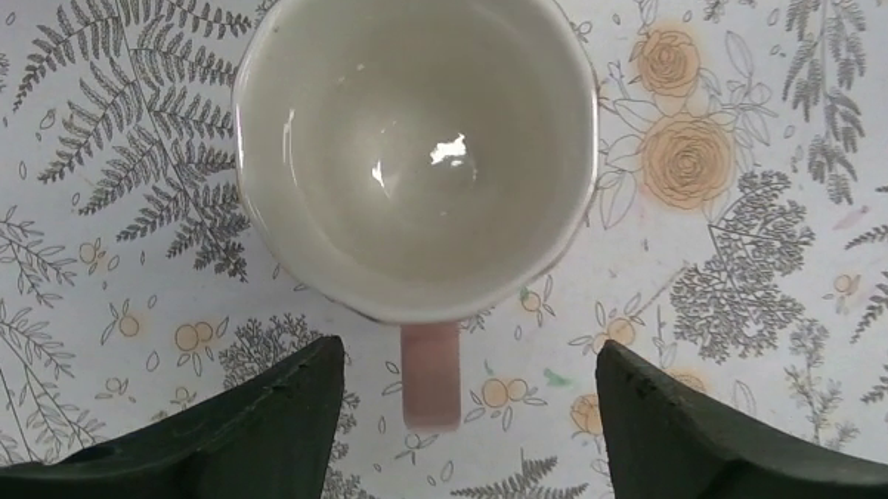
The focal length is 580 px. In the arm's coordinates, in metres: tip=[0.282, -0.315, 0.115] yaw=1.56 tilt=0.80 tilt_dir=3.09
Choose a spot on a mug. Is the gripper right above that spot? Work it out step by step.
Mug: pixel (408, 24)
Going straight down, the gripper lands at: (460, 311)
Offset right in the picture ≈ -0.016 m
Offset up in the picture ≈ 0.080 m
Picture right, in the arm's axes = (cos(yaw), sin(yaw)) = (cos(1.56), sin(1.56)) = (0.011, 1.000)
Picture up, in the arm's axes = (-sin(yaw), cos(yaw)) = (-1.000, 0.011)
Move = offset right × picture right + offset up × picture up = -0.016 × (0.011, 1.000) + 0.080 × (-1.000, 0.011) = (-0.080, -0.015) m
New position = tip + move = (0.282, -0.315) + (-0.080, -0.015) = (0.202, -0.330) m
Length of the move = √((-0.080)² + (-0.015)²) = 0.081 m
Lined up (within 0.02 m)? 0.081 ≥ 0.02, so no
